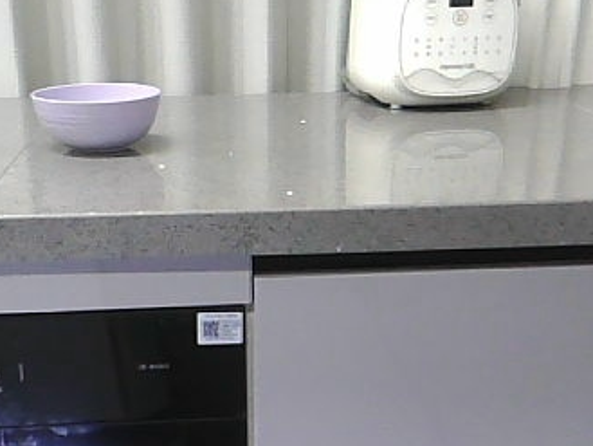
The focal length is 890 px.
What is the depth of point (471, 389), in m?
0.820
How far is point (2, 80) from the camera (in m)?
1.296
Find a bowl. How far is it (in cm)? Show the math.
Position in the image: (94, 116)
Edges: (38, 117), (154, 117)
Size in pixels = 154 - 38 = 116 px
Actual size: about 11.5 cm
Distance from the camera = focal length * actual size / size in pixels = 890 * 11.5 / 116 = 88.2 cm
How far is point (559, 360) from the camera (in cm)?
81.2
